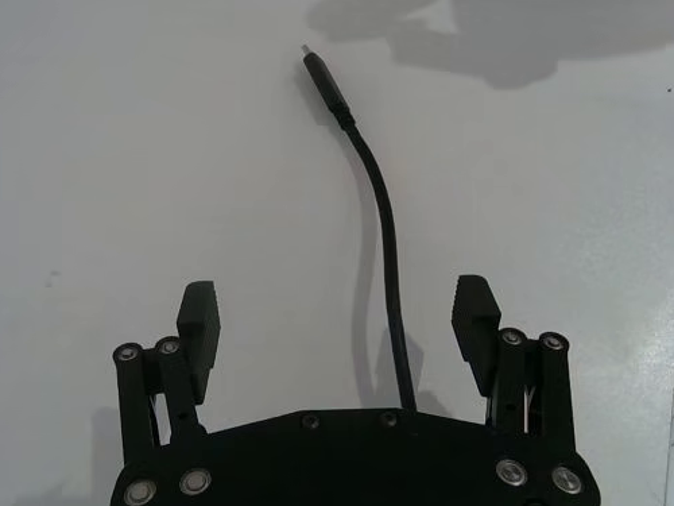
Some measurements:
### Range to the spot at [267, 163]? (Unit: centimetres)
About 21.0 centimetres.

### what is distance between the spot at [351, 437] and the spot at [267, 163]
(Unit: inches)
About 5.0 inches.

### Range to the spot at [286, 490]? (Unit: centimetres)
About 9.9 centimetres.

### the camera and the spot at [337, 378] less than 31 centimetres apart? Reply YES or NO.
YES.

